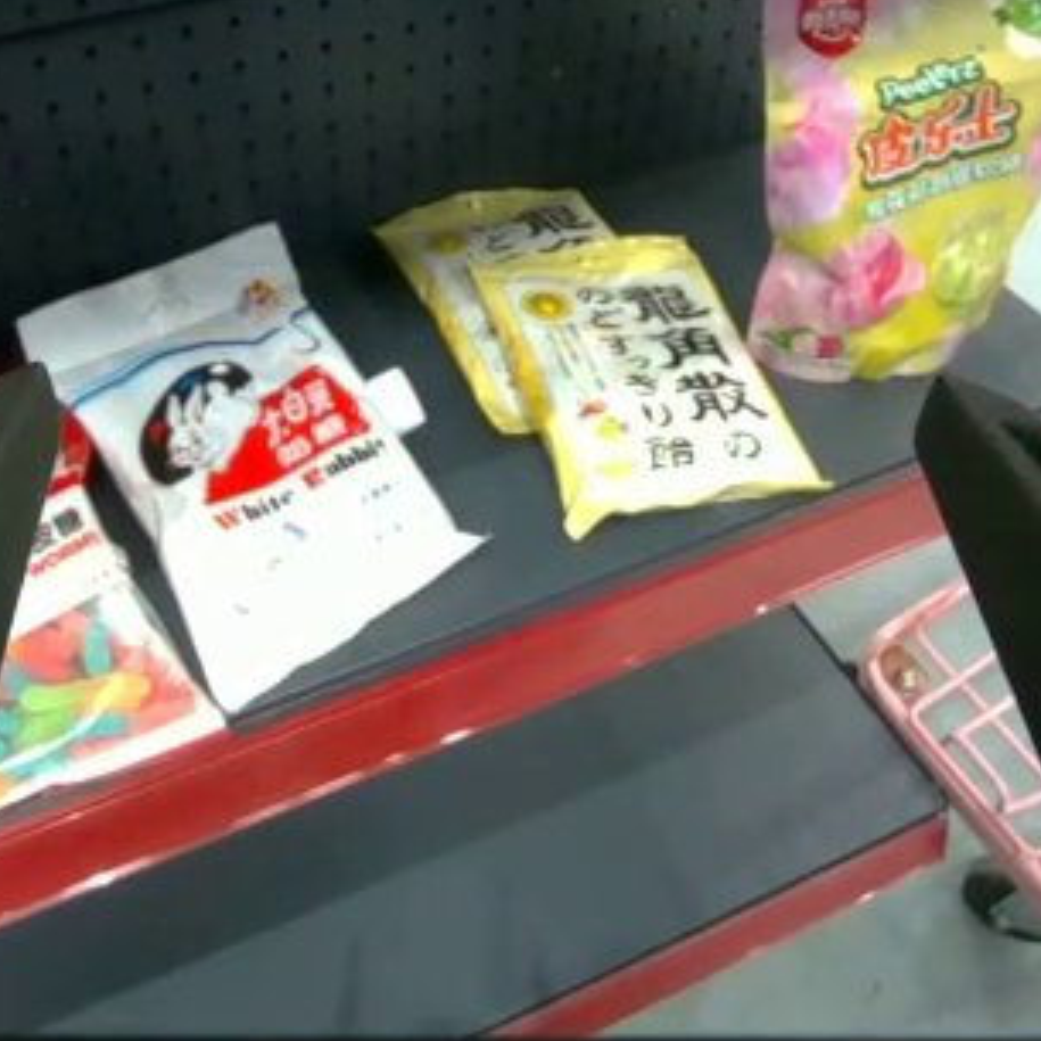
distance from camera to the white bag:
482 mm
estimated width of the white bag:
119 mm
